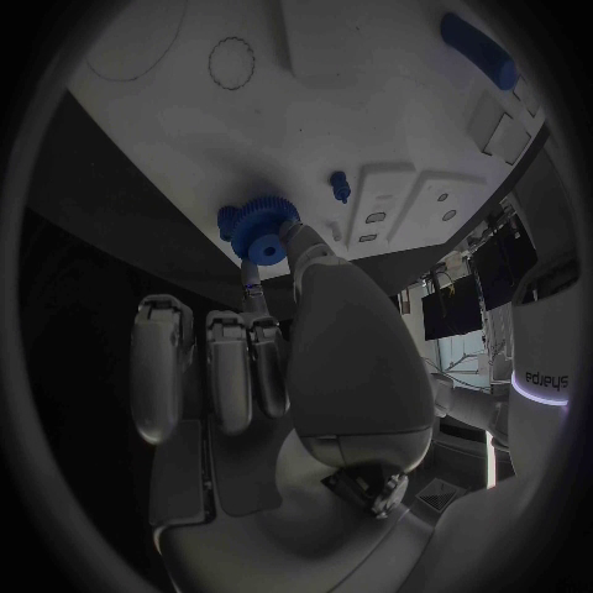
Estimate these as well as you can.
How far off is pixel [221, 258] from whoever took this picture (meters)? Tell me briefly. Pixel [221, 258] is at a depth of 0.213 meters.
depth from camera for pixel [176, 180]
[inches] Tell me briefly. The camera sees pixel [176, 180] at a depth of 3.8 inches.
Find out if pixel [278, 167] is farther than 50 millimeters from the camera Yes.
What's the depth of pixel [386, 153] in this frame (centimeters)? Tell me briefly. Pixel [386, 153] has a depth from the camera of 10.0 centimeters.
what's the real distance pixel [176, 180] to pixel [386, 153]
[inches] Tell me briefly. The vector from pixel [176, 180] to pixel [386, 153] has a length of 6.4 inches.
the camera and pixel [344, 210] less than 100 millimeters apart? No.
